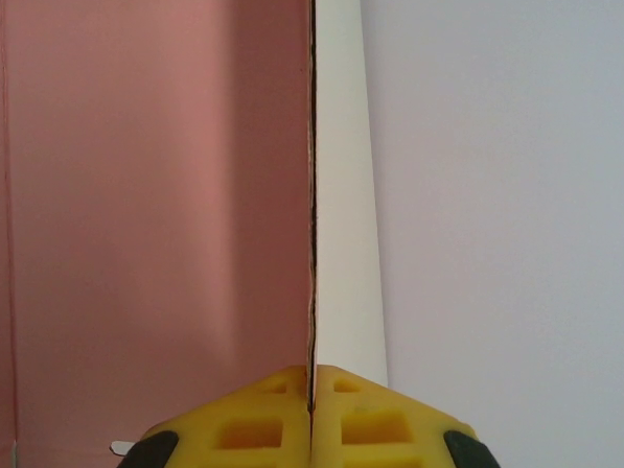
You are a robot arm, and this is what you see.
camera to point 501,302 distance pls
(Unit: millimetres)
498 millimetres.

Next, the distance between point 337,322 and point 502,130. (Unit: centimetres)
28.7 centimetres.

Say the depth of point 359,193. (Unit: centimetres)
44.1 centimetres.

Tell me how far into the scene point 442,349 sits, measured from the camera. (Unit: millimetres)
541 millimetres.

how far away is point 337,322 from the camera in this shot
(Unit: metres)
0.382 metres.

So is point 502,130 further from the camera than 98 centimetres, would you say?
No.

